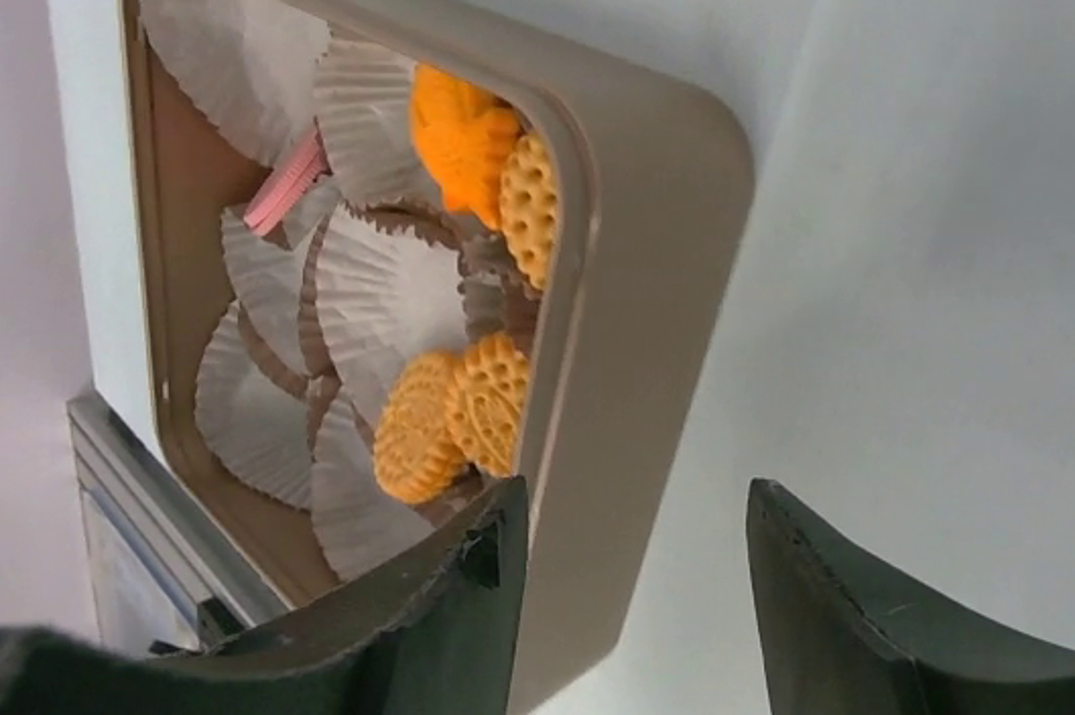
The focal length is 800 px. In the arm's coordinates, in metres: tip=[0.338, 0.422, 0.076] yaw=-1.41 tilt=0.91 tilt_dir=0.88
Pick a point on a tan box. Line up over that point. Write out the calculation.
Tan box: pixel (645, 216)
Spot straight below the gripper: (779, 431)
Offset right in the picture ≈ -0.003 m
Offset up in the picture ≈ 0.050 m
Picture right, in the arm's axes = (cos(yaw), sin(yaw)) = (cos(-1.41), sin(-1.41)) = (0.160, -0.987)
Picture up, in the arm's axes = (-sin(yaw), cos(yaw)) = (0.987, 0.160)
Move = offset right × picture right + offset up × picture up = -0.003 × (0.160, -0.987) + 0.050 × (0.987, 0.160) = (0.049, 0.011) m
Goal = tip + move = (0.338, 0.422) + (0.049, 0.011) = (0.387, 0.433) m
Distance to move = √(0.049² + 0.011²) = 0.050 m
Lined up to begin with (within 0.02 m)? 0.050 ≥ 0.02, so no
